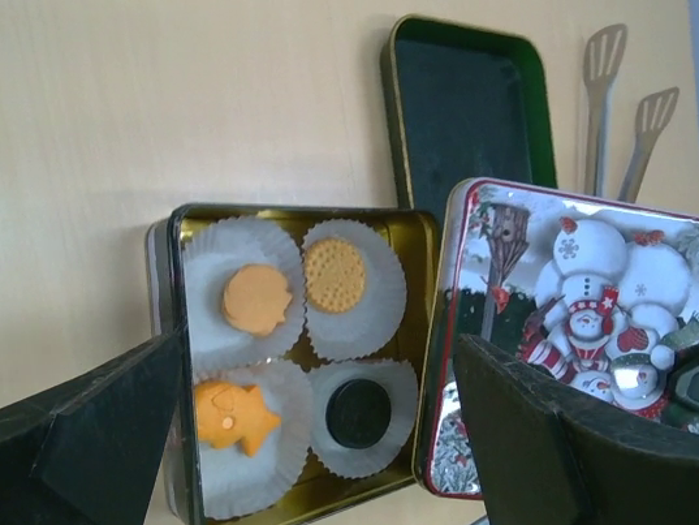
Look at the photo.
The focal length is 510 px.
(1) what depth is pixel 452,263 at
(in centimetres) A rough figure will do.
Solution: 25 centimetres
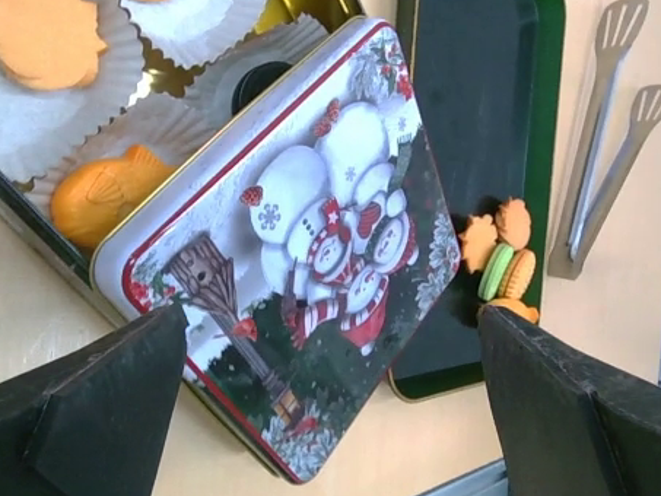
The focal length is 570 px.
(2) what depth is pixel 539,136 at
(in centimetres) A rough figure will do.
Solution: 46 centimetres
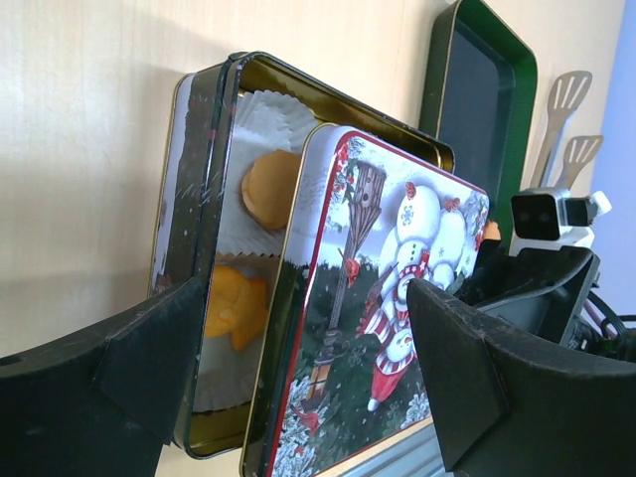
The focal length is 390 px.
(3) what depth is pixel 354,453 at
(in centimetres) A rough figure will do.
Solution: 21 centimetres
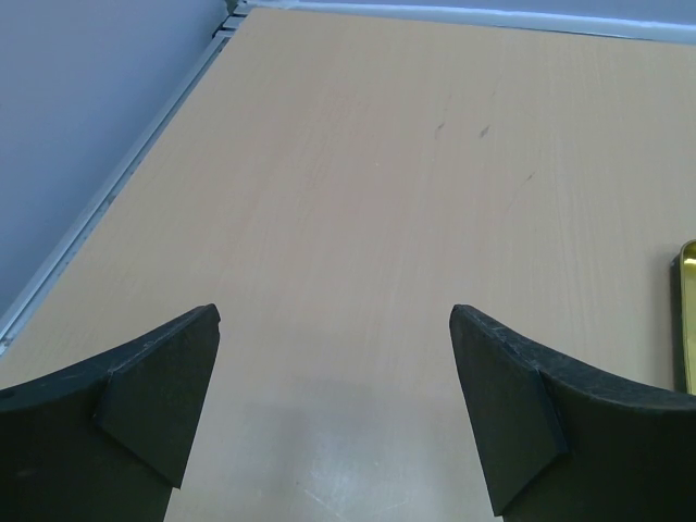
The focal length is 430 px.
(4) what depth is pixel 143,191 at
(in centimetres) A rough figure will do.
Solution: 31 centimetres
